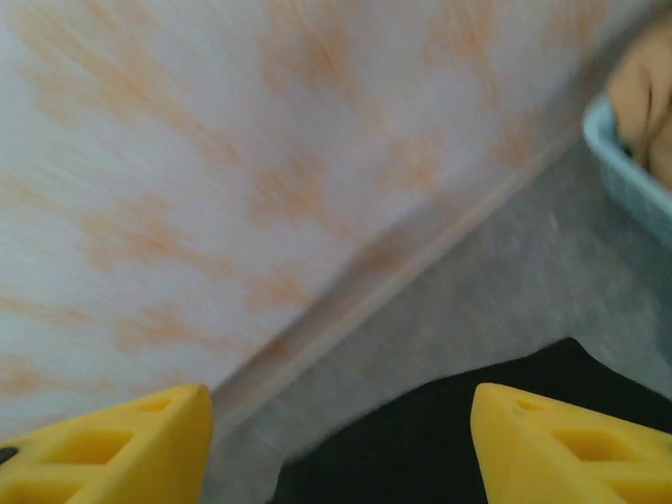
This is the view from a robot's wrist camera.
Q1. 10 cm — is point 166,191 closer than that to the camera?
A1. no

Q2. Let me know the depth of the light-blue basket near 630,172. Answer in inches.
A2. 9.1 in, roughly.

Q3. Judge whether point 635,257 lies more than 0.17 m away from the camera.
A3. yes

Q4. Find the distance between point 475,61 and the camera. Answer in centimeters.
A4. Depth: 24.9 cm.

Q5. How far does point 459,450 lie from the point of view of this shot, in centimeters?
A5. 28.9 cm or so.

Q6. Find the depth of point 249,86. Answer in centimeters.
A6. 19.6 cm or so.

